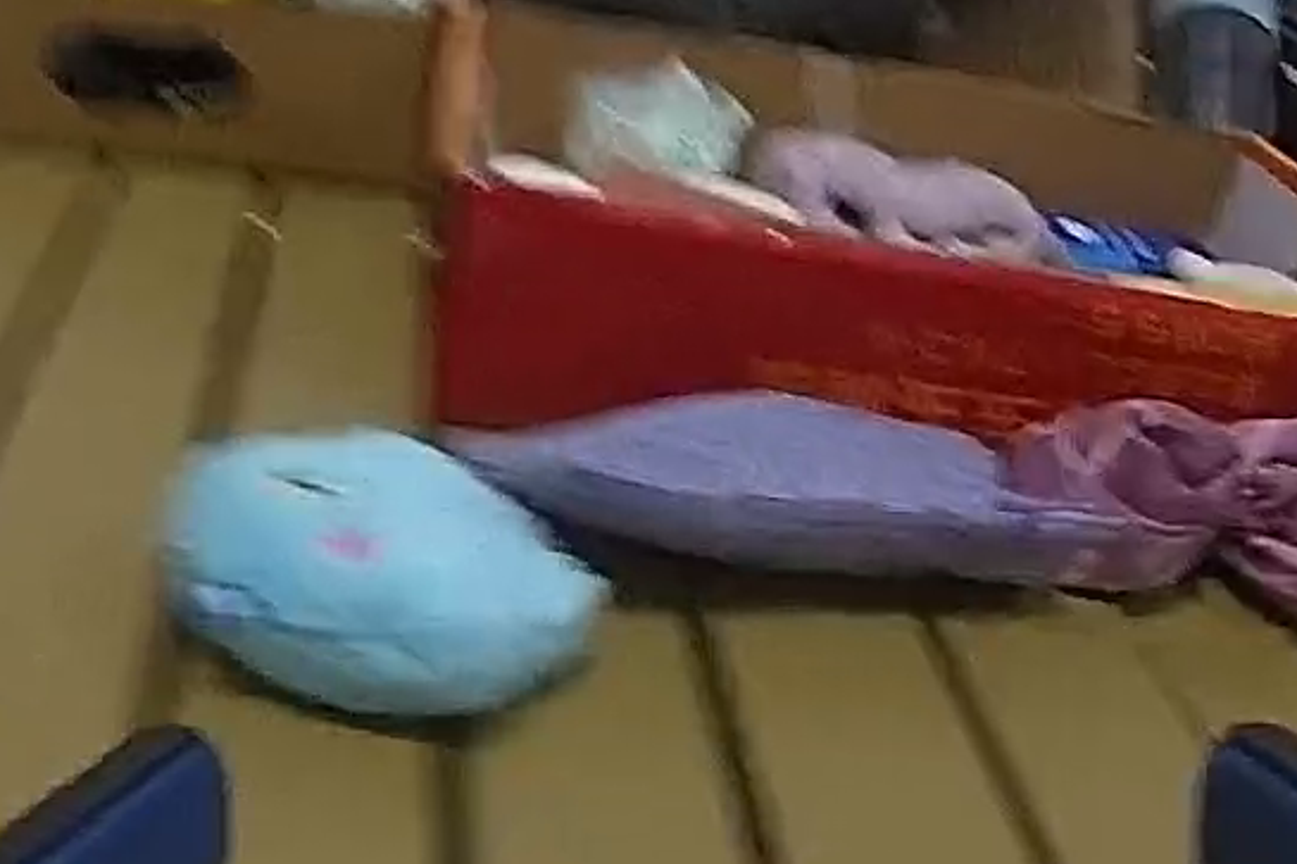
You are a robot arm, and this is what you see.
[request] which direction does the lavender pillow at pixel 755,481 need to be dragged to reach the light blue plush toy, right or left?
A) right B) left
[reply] B
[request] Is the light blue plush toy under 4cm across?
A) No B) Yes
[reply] A
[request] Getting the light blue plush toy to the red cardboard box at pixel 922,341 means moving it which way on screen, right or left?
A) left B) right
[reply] B
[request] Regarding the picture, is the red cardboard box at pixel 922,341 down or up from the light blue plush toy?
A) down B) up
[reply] B
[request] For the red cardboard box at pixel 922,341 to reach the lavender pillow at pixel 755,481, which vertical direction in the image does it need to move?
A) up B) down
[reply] B
